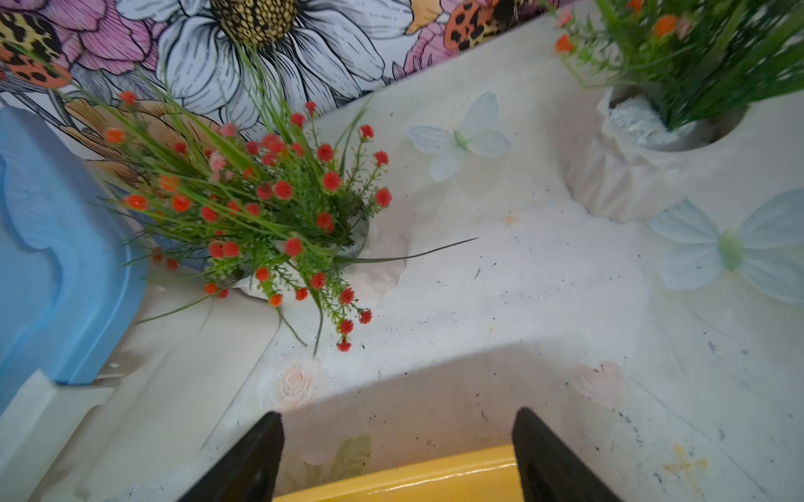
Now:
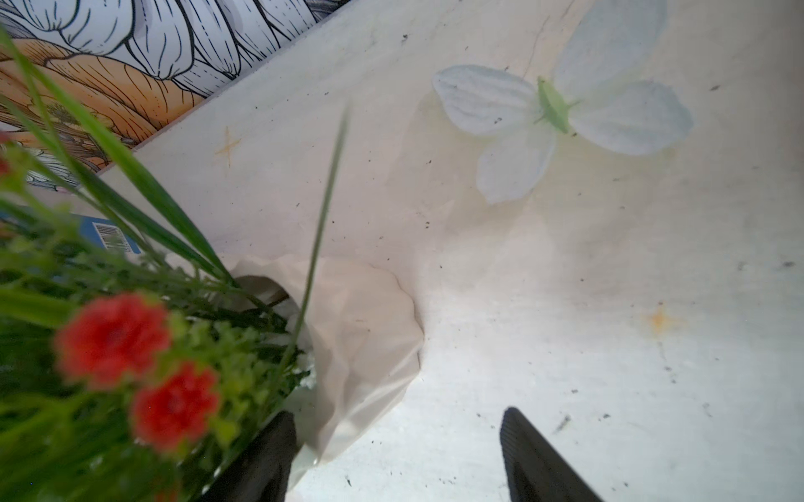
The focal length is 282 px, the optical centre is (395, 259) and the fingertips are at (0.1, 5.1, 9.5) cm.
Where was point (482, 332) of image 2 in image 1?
[437, 240]
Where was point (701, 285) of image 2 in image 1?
[522, 202]
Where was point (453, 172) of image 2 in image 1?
[418, 171]
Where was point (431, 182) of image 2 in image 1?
[408, 176]
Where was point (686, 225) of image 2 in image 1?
[514, 181]
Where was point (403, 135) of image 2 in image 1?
[394, 154]
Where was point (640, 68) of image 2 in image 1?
[492, 126]
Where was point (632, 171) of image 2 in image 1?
[493, 164]
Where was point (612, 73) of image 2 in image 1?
[482, 128]
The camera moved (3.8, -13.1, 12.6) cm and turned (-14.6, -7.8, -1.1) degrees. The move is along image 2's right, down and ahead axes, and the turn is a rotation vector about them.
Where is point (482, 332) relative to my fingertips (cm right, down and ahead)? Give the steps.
Same point in image 1: (437, 240)
Lens distortion: small
Corrected for the turn = (437, 240) rotated by (14.6, 7.8, 1.1) degrees = (482, 164)
Shift in y = 164 - 332 = -168 px
Pixels from centre = 164 - 259 = -95 px
Depth = (focal length × move down - pixels from centre × move ahead) / shift = (282 × (-13.1) - (-95) × 12.6) / (-168) = (-3694.2 - (-1197)) / (-168) = -2497.2 / (-168) = 14.9 cm
Right of the camera ≈ 4.6 cm
Down from the camera ≈ 3.5 cm
From the fingertips = (right, down, depth) - fingertips = (4.6, 3.5, 14.9) - (0.1, 5.1, 9.5) = (4.5, -1.6, 5.4) cm
If I closed now, would that point be between the fingertips? no
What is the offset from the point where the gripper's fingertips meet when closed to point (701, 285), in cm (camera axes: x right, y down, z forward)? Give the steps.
Same point in image 1: (522, 202)
Lens distortion: small
Corrected for the turn = (522, 202) rotated by (14.6, 7.8, 1.1) degrees = (589, 116)
Shift in y = 116 - 285 = -169 px
Pixels from centre = 116 - 259 = -143 px
Depth = (focal length × move down - pixels from centre × move ahead) / shift = (282 × (-13.1) - (-143) × 12.6) / (-169) = (-3694.2 - (-1801.8)) / (-169) = -1892.4 / (-169) = 11.2 cm
Right of the camera = (x - centre x) × depth / focal length = (701 - 395) × 11.2 / 282 = 12.2 cm
Down from the camera = (y - centre y) × depth / focal length = (285 - 259) × 11.2 / 282 = 1.0 cm
From the fingertips = (right, down, depth) - fingertips = (12.2, 1.0, 11.2) - (0.1, 5.1, 9.5) = (12.1, -4.1, 1.7) cm
If I closed now, would that point be between the fingertips? no
